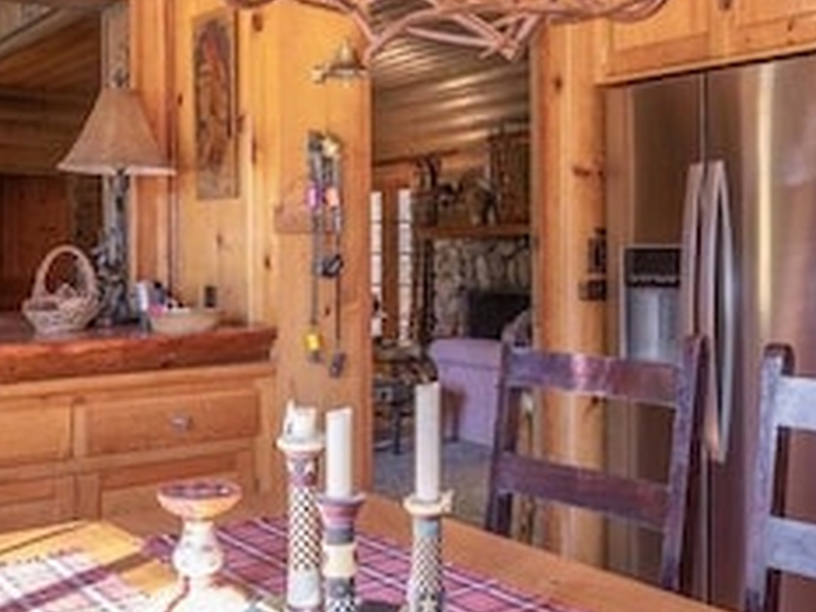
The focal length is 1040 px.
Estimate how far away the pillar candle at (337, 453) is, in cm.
104.6
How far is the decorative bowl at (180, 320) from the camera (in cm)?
290.2
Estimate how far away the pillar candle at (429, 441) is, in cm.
103.4
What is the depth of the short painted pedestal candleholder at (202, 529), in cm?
135.8
